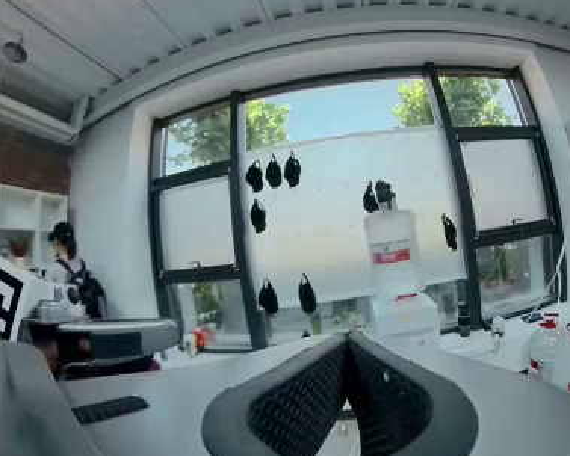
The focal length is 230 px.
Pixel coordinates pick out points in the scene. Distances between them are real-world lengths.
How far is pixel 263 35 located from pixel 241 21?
0.800 ft

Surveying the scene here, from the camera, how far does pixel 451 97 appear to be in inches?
54.90

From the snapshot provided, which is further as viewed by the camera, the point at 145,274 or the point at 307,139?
the point at 145,274

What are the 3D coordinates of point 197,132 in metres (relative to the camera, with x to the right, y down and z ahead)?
(-0.853, -0.883, 2.085)

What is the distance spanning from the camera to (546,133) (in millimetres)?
981

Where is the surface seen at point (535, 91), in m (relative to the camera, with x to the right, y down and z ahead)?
(2.005, -1.194, 0.975)

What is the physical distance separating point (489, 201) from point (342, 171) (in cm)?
116.4

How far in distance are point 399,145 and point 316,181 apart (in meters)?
0.706

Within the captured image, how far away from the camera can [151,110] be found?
2020 mm

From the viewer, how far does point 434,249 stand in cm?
140.8

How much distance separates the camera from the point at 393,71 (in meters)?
1.519

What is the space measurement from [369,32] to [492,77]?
48.83 inches

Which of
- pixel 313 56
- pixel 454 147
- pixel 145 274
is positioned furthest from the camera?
pixel 145 274

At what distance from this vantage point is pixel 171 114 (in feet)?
6.968

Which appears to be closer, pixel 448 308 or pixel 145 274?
pixel 448 308

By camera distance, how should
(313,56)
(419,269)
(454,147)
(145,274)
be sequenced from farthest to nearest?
(145,274)
(313,56)
(454,147)
(419,269)

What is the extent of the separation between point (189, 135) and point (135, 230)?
3.218ft

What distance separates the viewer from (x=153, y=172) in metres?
2.105

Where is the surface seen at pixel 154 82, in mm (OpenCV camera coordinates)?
(-1209, -1242, 1780)

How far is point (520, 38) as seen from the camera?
868 mm

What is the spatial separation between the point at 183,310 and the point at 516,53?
3730 millimetres

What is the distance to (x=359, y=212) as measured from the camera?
1593mm

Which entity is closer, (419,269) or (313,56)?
(419,269)
